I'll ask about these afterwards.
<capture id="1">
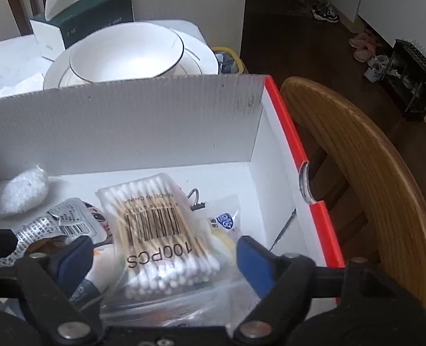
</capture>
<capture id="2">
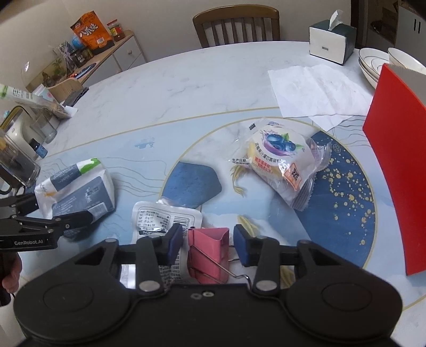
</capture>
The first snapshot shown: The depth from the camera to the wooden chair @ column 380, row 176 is 31.0 centimetres.
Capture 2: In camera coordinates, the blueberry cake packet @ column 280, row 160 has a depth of 16.5 centimetres.
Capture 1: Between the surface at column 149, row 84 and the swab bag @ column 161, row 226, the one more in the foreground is the swab bag @ column 161, row 226.
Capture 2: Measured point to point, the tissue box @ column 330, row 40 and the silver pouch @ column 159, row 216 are 45.1 centimetres apart.
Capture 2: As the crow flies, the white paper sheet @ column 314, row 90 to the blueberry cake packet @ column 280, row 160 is 19.5 centimetres.
